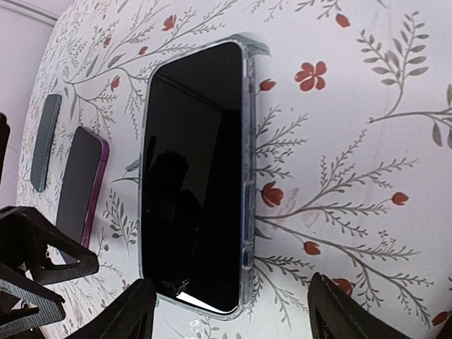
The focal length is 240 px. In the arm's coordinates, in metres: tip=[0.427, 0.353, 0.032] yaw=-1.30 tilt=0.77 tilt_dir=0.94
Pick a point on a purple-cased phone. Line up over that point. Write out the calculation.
Purple-cased phone: at (81, 190)
Spot straight below the gripper: (243, 283)
Error right in the image ≈ -0.165 m
Error up in the image ≈ 0.048 m
Image right, in the arm's axes = (cos(yaw), sin(yaw)) = (cos(-1.30), sin(-1.30)) = (0.267, -0.964)
Image up, in the arm's axes = (-sin(yaw), cos(yaw)) = (0.964, 0.267)
Move = error right × image right + error up × image up = -0.165 × (0.267, -0.964) + 0.048 × (0.964, 0.267) = (0.002, 0.172) m
Target = tip + move = (0.427, 0.353) + (0.002, 0.172) = (0.429, 0.525) m
Length of the move = √(0.002² + 0.172²) = 0.172 m
Lined up before the move (within 0.02 m)? 0.172 ≥ 0.02, so no
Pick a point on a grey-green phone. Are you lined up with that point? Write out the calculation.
Grey-green phone: at (46, 142)
Spot straight below the gripper: (243, 283)
Error right in the image ≈ -0.304 m
Error up in the image ≈ 0.119 m
Image right, in the arm's axes = (cos(yaw), sin(yaw)) = (cos(-1.30), sin(-1.30)) = (0.267, -0.964)
Image up, in the arm's axes = (-sin(yaw), cos(yaw)) = (0.964, 0.267)
Move = error right × image right + error up × image up = -0.304 × (0.267, -0.964) + 0.119 × (0.964, 0.267) = (0.034, 0.325) m
Target = tip + move = (0.427, 0.353) + (0.034, 0.325) = (0.461, 0.678) m
Length of the move = √(0.034² + 0.325²) = 0.327 m
Lined up (within 0.02 m)? 0.327 ≥ 0.02, so no
